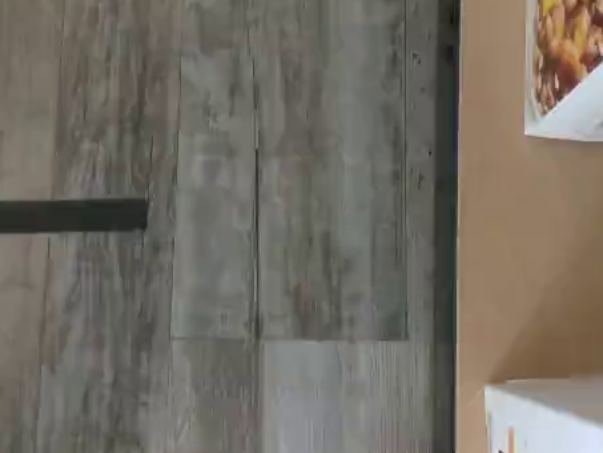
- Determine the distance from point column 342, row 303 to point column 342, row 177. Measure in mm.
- roughly 74 mm
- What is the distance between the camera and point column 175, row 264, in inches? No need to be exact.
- roughly 18 in
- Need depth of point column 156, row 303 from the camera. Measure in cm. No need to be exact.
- roughly 46 cm
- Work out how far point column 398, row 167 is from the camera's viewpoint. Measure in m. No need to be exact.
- roughly 0.47 m
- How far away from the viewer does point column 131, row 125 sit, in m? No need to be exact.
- roughly 0.48 m
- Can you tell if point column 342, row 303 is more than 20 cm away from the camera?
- yes
